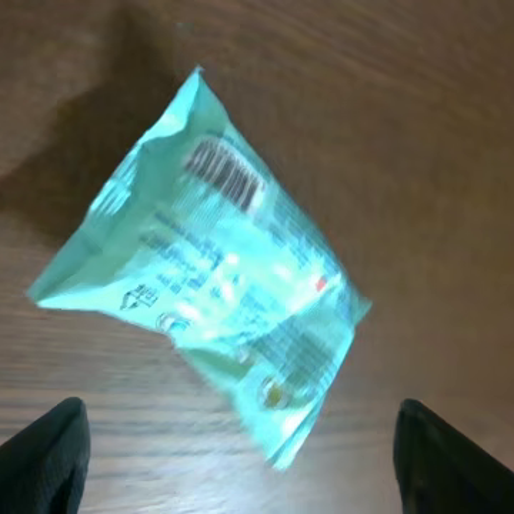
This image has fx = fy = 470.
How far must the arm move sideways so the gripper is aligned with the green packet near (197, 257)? left: 0.5 inches
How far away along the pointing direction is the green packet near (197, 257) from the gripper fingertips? 2.3 inches
